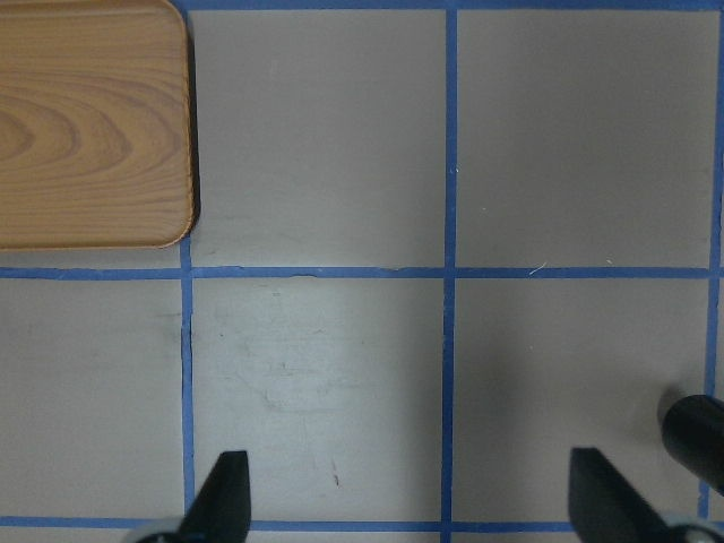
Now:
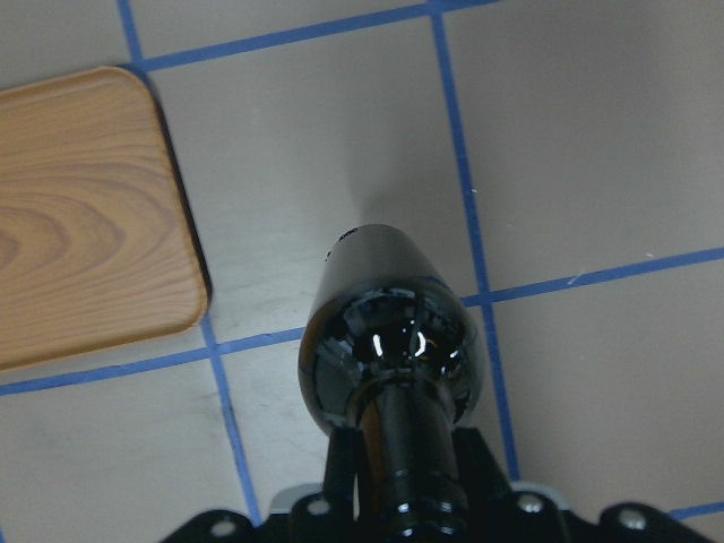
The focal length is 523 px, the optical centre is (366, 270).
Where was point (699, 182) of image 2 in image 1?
[663, 203]
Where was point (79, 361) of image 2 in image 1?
[60, 258]
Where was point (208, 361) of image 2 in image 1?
[179, 282]
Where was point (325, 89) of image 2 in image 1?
[339, 55]
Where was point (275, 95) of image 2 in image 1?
[294, 52]
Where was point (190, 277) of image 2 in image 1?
[181, 199]
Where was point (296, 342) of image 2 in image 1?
[265, 279]
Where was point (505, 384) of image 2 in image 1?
[454, 360]
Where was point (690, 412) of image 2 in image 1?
[628, 424]
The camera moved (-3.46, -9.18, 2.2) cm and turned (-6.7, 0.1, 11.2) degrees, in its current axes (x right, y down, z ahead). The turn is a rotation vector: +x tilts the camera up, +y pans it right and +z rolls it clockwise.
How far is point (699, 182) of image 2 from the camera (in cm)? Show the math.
In image 1: (663, 203)
Lens distortion: small
With the camera's turn undone = (663, 203) rotated by (6.7, -0.1, -11.2) degrees = (645, 81)
Parallax in y = 81 − 182 = -101 px
Pixels from centre = 81 − 270 = -189 px
Depth = (focal length × move down − pixels from centre × move ahead) ÷ parallax = (523 × (-9.18) − (-189) × 2.2) ÷ (-101) = (-4801.14 − (-415.8)) ÷ (-101) = -4385.34 ÷ (-101) = 43.4 cm
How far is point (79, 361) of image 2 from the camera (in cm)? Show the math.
In image 1: (60, 258)
Lens distortion: small
With the camera's turn undone = (60, 258) rotated by (6.7, -0.1, -11.2) degrees = (55, 257)
Parallax in y = 257 − 361 = -104 px
Pixels from centre = 257 − 270 = -13 px
Depth = (focal length × move down − pixels from centre × move ahead) ÷ parallax = (523 × (-9.18) − (-13) × 2.2) ÷ (-104) = (-4801.14 − (-28.6)) ÷ (-104) = -4772.54 ÷ (-104) = 45.9 cm
